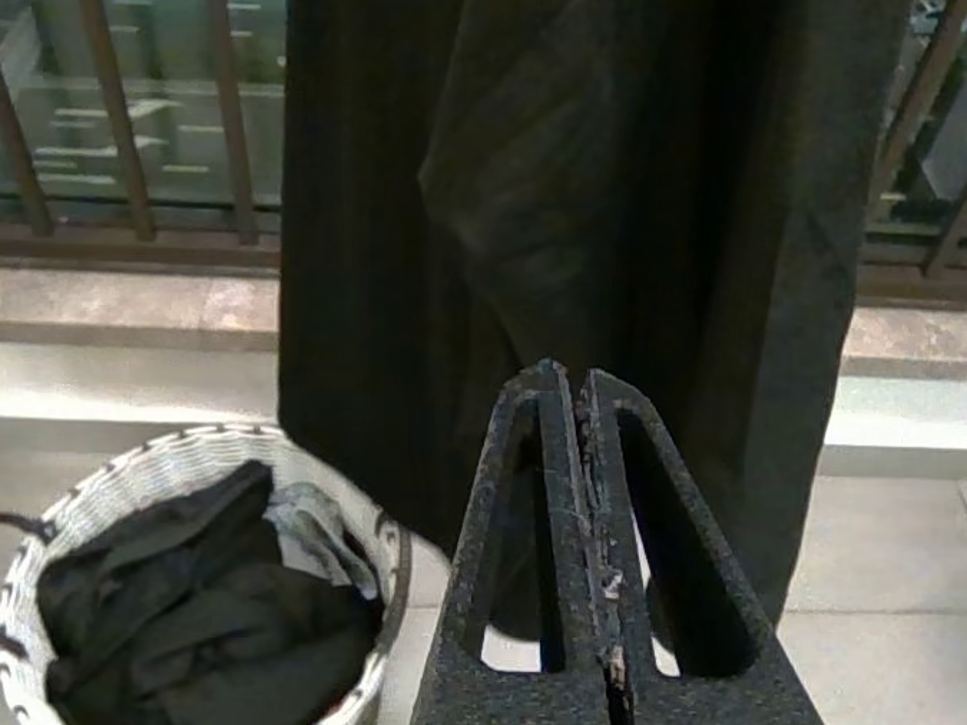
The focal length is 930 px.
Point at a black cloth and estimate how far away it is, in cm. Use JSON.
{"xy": [212, 644], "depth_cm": 84.1}
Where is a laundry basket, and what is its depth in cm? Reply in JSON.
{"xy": [181, 460], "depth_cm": 96.3}
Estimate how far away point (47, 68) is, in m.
1.015
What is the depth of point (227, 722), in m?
0.803
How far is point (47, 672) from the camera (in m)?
0.858
